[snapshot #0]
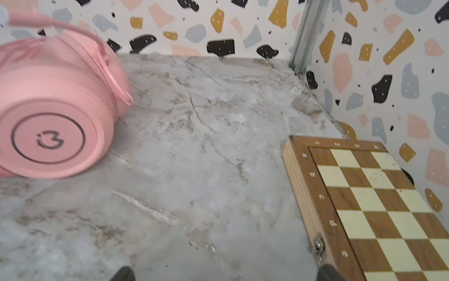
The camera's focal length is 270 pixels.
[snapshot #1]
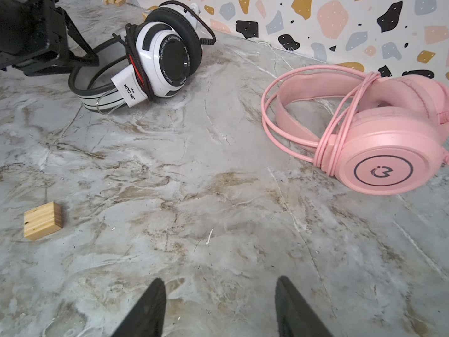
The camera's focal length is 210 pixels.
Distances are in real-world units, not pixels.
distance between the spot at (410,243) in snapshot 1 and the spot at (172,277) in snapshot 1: 27 cm
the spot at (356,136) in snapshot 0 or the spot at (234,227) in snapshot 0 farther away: The spot at (356,136) in snapshot 0
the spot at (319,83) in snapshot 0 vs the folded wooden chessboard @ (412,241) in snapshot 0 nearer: The folded wooden chessboard @ (412,241) in snapshot 0
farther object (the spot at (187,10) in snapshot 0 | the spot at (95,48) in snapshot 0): The spot at (187,10) in snapshot 0
